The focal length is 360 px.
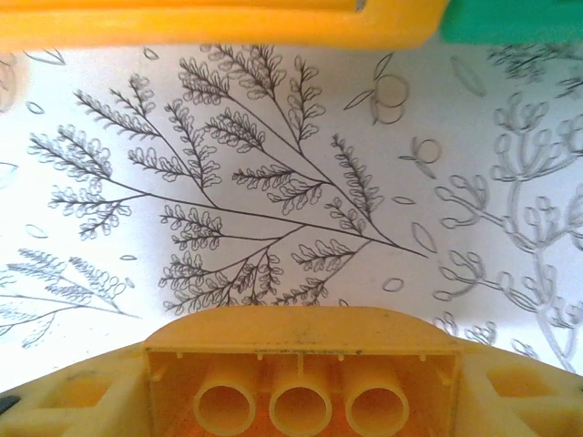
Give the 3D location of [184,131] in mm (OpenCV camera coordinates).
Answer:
(-32, -25, 103)

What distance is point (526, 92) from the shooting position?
0.328ft

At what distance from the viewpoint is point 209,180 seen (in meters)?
0.105

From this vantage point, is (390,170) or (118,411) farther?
(390,170)

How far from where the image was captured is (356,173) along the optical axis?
0.105m

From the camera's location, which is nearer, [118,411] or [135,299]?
[118,411]

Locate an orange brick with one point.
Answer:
[301,365]

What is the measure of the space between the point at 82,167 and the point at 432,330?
10.8cm

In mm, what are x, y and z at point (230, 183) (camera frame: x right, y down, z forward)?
(-19, -10, 106)

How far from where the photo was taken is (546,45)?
0.098m

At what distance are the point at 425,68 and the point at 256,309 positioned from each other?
0.083 m

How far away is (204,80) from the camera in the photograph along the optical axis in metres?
0.101

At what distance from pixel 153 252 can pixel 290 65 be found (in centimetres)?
6.9

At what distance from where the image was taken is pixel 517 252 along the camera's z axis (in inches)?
4.25

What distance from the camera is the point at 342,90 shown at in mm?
101

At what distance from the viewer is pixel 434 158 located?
10.4cm

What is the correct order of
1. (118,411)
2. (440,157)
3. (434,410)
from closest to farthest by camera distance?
(118,411) → (434,410) → (440,157)
